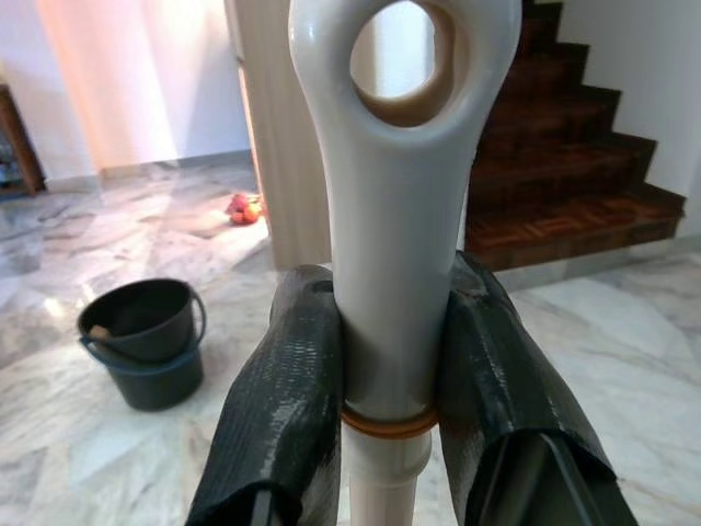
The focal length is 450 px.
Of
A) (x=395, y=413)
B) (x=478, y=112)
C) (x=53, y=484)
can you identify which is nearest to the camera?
(x=478, y=112)

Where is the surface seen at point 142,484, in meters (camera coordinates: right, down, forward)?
(-0.470, 0.497, 0.991)

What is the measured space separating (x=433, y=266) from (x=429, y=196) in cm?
1.3

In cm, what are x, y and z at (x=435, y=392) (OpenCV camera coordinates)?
(1.6, 2.6, 8.8)

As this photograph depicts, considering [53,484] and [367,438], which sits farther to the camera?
[53,484]

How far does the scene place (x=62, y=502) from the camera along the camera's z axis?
38.38 inches

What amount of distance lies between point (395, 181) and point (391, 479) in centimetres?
7.7

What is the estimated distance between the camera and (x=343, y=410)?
3.39 inches

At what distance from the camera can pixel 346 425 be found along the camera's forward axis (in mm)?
89

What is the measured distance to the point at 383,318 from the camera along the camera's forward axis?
7.5 centimetres

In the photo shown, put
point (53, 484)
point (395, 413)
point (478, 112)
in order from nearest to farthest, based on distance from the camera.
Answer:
point (478, 112) → point (395, 413) → point (53, 484)

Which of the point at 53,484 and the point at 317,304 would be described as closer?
the point at 317,304

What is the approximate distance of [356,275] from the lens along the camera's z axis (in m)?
0.073

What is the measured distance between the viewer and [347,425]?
8.8 cm

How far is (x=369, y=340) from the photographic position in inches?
3.06

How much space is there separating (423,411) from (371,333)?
0.023m

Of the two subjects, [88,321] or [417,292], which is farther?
[88,321]

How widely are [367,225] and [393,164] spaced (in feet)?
0.035

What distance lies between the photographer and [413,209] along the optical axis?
0.066 metres

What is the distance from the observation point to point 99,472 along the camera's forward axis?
3.373ft

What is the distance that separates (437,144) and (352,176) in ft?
0.042

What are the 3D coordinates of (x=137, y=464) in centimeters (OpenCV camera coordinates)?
(-50.5, 47.2, 103.6)
